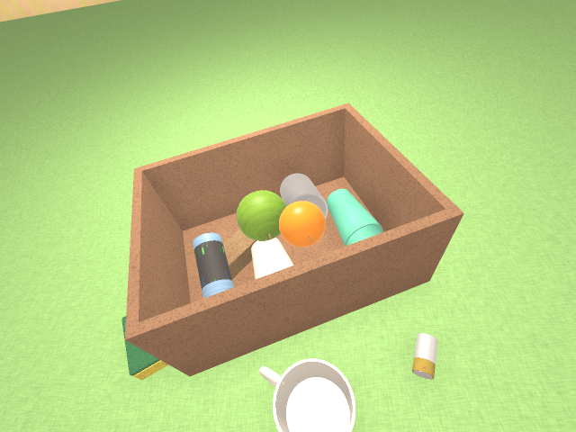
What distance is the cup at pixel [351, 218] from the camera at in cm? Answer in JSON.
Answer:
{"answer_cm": 48.4}
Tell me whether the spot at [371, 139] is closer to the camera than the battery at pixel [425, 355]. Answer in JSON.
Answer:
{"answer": false}
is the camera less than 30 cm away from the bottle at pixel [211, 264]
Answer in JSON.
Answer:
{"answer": false}
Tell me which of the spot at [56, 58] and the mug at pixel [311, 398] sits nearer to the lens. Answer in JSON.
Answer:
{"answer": "mug at pixel [311, 398]"}
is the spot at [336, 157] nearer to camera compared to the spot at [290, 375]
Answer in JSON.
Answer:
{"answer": false}
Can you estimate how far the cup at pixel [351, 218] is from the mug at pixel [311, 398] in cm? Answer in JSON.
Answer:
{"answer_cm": 27.1}
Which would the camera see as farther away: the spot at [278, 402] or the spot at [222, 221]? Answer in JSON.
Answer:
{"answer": "spot at [222, 221]"}
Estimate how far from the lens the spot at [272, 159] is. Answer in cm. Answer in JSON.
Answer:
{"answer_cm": 55.0}
